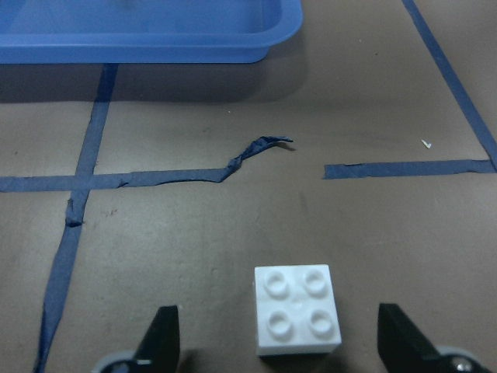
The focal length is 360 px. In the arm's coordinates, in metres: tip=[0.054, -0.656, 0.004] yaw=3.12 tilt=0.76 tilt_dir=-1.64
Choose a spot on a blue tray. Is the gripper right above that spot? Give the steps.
Blue tray: at (238, 36)
Going straight down, the gripper lands at: (276, 316)
Gap right in the image: about -0.017 m
Gap up in the image: about 0.156 m
Image right, in the arm's axes = (cos(yaw), sin(yaw)) = (cos(3.12), sin(3.12)) = (-1.000, 0.022)
Image up, in the arm's axes = (-sin(yaw), cos(yaw)) = (-0.022, -1.000)
Move = gap right * image right + gap up * image up = -0.017 * (-1.000, 0.022) + 0.156 * (-0.022, -1.000) = (0.014, -0.156) m
Goal = tip + move = (0.054, -0.656) + (0.014, -0.156) = (0.068, -0.812) m
Distance to move = sqrt(0.014^2 + (-0.156)^2) = 0.157 m
Lined up (within 0.02 m)? 0.157 >= 0.02, so no
